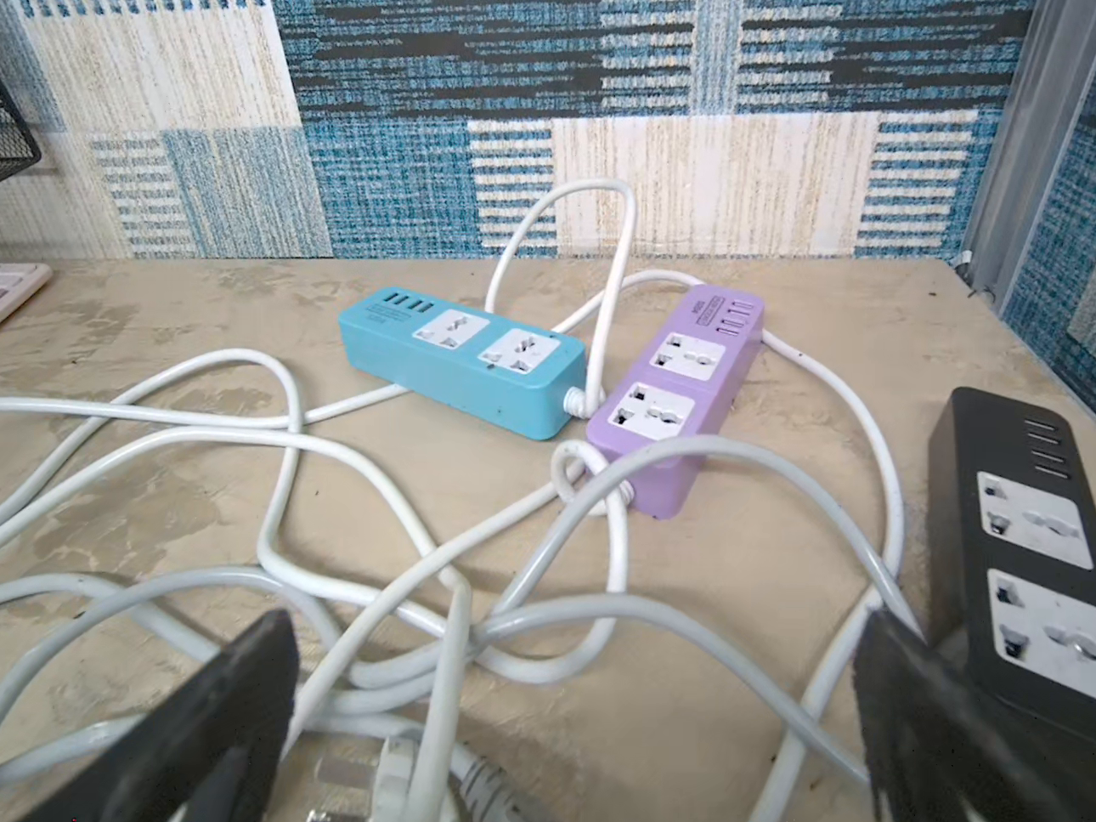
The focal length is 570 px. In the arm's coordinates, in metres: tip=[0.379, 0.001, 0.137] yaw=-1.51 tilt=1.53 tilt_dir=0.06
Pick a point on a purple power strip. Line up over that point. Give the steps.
Purple power strip: pixel (682, 388)
Spot straight below the gripper: below the image
Error right in the image ≈ 0.048 m
Error up in the image ≈ 0.187 m
Image right, in the arm's axes = (cos(yaw), sin(yaw)) = (cos(-1.51), sin(-1.51)) = (0.061, -0.998)
Image up, in the arm's axes = (-sin(yaw), cos(yaw)) = (0.998, 0.061)
Move = error right × image right + error up × image up = 0.048 × (0.061, -0.998) + 0.187 × (0.998, 0.061) = (0.190, -0.036) m
Goal = tip + move = (0.379, 0.001) + (0.190, -0.036) = (0.569, -0.035) m
Distance to move = √(0.190² + (-0.036)²) = 0.193 m
Lined up to begin with (within 0.02 m)? 0.193 ≥ 0.02, so no
